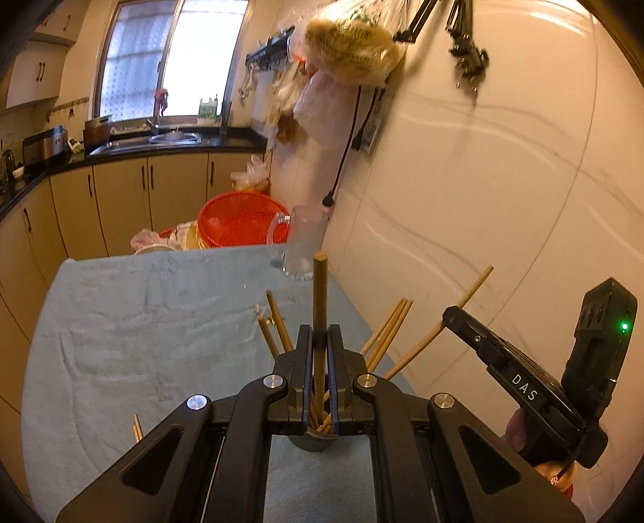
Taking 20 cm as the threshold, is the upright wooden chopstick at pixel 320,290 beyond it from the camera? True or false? false
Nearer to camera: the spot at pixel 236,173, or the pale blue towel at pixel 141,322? the pale blue towel at pixel 141,322
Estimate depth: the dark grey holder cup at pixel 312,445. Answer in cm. roughly 25.0 cm
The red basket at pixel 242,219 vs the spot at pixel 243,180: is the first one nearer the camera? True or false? true
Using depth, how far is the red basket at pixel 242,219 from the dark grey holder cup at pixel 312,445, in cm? roughly 88.9 cm
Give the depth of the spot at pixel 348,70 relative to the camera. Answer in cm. roughly 42.6 cm
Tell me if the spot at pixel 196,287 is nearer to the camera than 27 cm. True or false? false
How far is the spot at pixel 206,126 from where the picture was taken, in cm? roughly 150.9 cm
